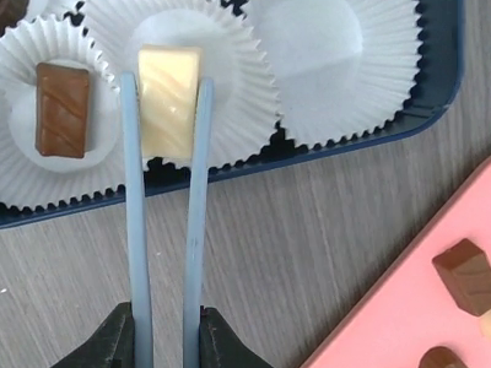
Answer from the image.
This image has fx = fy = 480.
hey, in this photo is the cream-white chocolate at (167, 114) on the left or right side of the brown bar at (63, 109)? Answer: right
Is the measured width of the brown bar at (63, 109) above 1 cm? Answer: yes
